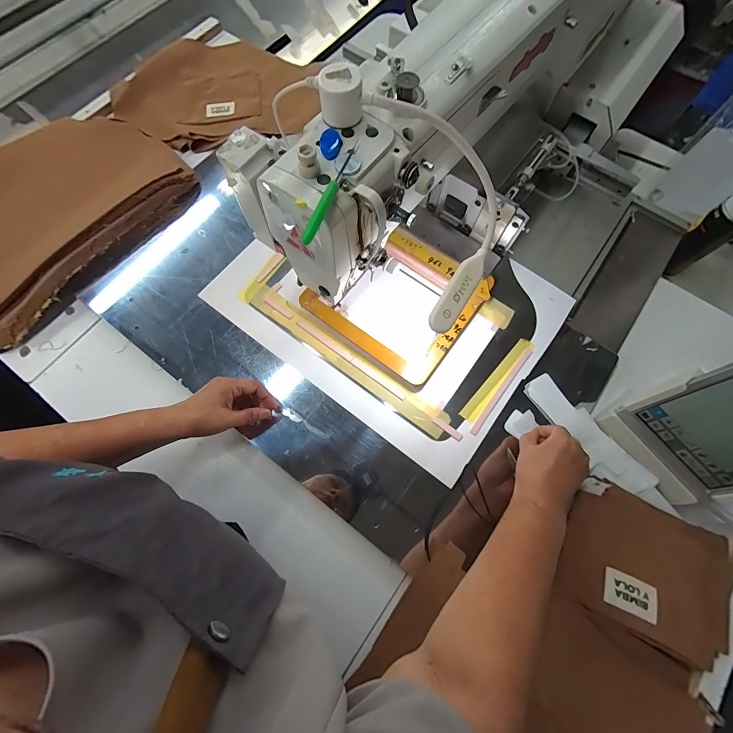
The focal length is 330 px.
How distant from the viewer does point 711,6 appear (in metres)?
1.25

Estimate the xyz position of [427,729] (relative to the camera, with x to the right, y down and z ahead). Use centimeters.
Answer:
(4.0, 23.9, 21.8)

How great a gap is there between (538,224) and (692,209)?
386 millimetres

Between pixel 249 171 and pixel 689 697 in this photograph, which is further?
pixel 689 697

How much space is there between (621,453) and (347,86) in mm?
572

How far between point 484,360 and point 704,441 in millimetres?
283

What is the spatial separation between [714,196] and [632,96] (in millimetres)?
271

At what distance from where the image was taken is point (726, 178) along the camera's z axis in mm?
642

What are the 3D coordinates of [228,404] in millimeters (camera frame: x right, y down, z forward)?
(-184, 51, 444)

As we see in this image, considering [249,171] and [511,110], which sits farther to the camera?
[511,110]

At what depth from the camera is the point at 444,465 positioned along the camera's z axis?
0.48 metres

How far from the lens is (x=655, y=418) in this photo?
0.45 metres

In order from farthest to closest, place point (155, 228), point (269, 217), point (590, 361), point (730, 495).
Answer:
point (155, 228), point (590, 361), point (730, 495), point (269, 217)

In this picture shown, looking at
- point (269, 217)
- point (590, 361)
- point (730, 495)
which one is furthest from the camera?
point (590, 361)

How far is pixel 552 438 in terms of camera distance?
0.42 m

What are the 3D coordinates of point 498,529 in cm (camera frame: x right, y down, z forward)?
(14.9, 18.3, 37.3)

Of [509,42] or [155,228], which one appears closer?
[509,42]

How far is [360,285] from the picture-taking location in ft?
1.84

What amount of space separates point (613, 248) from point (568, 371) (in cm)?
27.2

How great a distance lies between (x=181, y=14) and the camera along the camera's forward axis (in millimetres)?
922

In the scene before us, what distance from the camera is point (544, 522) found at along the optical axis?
35.7cm

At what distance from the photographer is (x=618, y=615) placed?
415mm

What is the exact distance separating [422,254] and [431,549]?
441 mm
